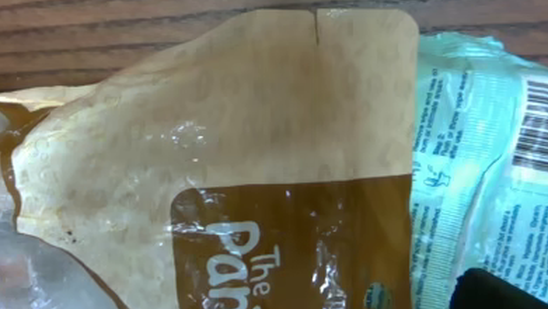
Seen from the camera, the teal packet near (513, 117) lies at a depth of 4.8 inches.
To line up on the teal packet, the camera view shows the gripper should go up.
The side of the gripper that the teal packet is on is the right.
